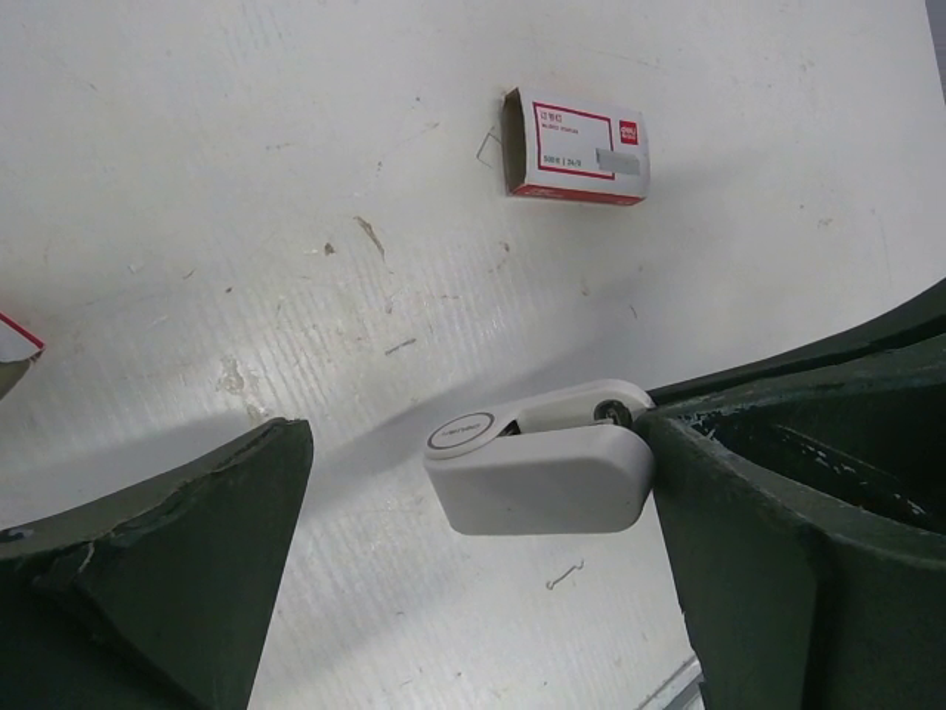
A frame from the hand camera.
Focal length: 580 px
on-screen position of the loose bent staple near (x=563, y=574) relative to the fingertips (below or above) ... Below.
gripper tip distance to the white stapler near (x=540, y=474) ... 2.0 centimeters.
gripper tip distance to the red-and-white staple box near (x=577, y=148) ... 14.1 centimeters.
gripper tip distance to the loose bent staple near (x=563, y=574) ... 12.2 centimeters.
